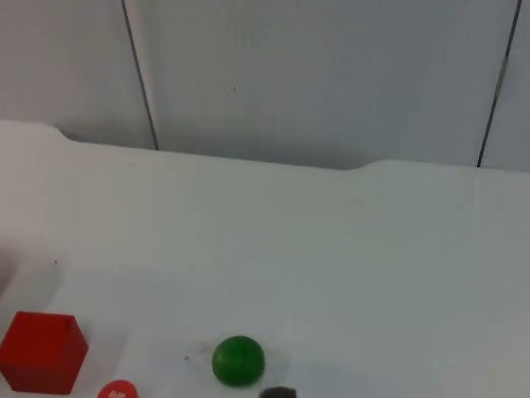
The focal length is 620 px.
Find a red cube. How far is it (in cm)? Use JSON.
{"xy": [44, 346], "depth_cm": 50.3}
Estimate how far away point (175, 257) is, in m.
0.642
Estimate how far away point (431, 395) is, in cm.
53.4
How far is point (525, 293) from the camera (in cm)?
61.5
